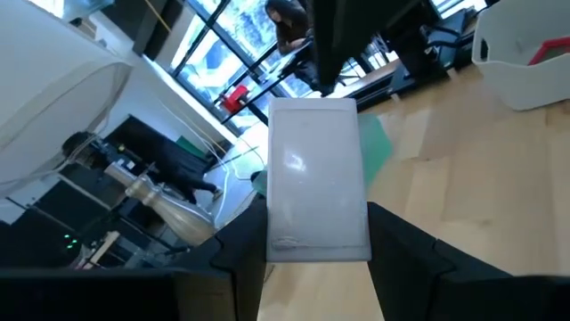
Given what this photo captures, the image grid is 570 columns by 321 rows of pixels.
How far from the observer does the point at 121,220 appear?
10.210ft

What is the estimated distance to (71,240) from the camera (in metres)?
2.805

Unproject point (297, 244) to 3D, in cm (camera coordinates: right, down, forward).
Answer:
(0.3, 2.6, 9.4)

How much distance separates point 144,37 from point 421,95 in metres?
5.039

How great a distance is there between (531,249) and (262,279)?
0.254 metres

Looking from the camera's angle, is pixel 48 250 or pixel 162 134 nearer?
pixel 48 250

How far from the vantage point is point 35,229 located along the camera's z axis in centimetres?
296.5

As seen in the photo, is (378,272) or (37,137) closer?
(378,272)

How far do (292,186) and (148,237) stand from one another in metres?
3.696

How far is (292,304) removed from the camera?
38.7 centimetres

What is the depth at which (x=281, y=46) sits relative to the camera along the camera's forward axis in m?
2.976

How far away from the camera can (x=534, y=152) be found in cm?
28.8

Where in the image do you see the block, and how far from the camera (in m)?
(318, 179), 0.101 m

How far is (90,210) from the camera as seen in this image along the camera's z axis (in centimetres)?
320.8

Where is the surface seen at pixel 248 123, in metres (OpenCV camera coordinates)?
(-0.659, -0.678, 4.913)

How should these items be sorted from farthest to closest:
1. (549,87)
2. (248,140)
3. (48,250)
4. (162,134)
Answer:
(162,134)
(248,140)
(48,250)
(549,87)

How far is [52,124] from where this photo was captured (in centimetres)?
32.4

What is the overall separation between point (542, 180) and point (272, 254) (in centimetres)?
29.6
